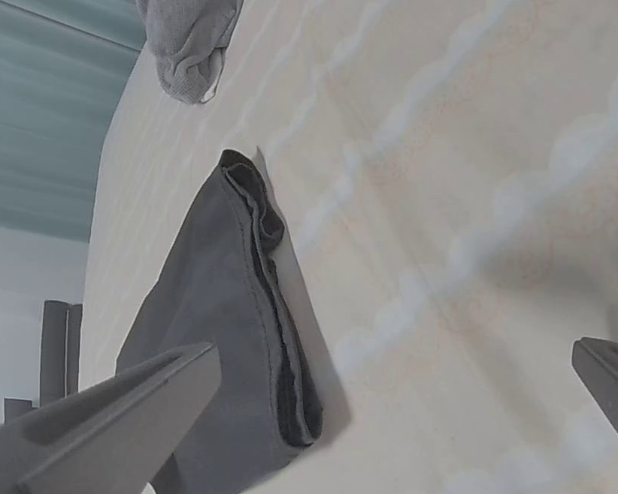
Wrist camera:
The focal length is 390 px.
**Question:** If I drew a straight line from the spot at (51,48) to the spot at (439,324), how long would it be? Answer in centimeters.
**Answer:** 200.5 cm

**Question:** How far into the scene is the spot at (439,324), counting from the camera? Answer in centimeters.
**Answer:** 15.0 cm

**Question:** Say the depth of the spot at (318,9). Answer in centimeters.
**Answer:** 25.7 cm

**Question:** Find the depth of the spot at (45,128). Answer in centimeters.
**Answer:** 183.1 cm

